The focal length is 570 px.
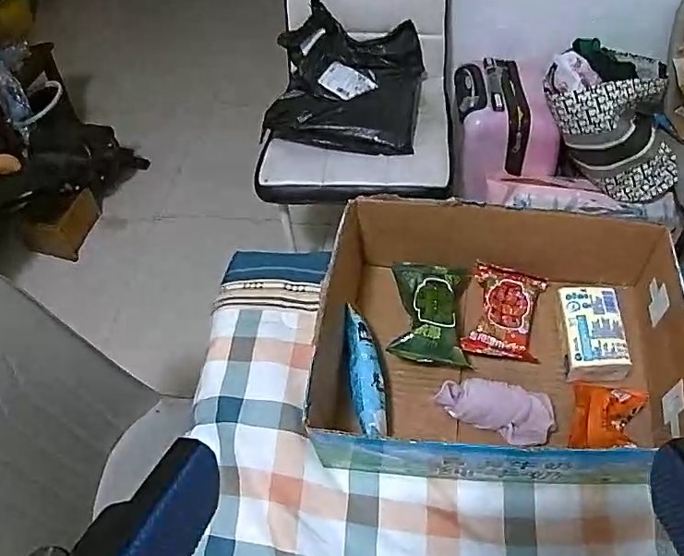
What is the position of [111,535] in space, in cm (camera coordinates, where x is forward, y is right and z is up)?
(8.2, -4.0, -4.2)

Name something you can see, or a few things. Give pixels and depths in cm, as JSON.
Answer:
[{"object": "blue packet", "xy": [366, 374], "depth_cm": 52.6}, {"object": "cardboard box", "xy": [675, 301], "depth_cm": 48.2}, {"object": "red packet", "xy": [507, 311], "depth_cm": 56.8}, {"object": "green packet", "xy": [428, 314], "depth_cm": 54.7}, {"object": "pink suitcase", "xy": [507, 134], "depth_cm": 118.9}, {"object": "orange packet", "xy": [604, 416], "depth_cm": 45.9}]

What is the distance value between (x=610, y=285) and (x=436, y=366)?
0.751 feet

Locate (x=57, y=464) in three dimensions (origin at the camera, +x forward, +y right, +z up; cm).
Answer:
(73.6, -43.2, -26.9)

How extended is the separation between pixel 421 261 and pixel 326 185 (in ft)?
1.986

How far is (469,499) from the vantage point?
47.7cm

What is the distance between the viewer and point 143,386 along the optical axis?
0.890 m

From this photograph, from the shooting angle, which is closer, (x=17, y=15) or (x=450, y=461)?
(x=450, y=461)

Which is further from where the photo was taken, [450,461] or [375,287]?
[375,287]

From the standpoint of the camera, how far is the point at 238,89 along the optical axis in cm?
219.5

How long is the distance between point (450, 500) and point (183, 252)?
1.375 m

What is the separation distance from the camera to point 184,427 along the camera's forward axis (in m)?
0.895

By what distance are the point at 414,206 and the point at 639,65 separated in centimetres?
103.9

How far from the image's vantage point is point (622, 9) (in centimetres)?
115.2

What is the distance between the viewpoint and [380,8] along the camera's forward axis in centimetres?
125.0

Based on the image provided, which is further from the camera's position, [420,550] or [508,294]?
[508,294]

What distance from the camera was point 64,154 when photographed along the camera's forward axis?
65.04 inches

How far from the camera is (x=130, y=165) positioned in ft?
6.392
